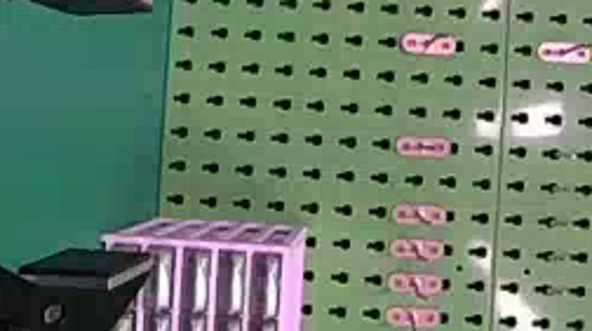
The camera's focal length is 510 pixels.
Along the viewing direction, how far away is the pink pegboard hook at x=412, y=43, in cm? Roughly 75.2 cm
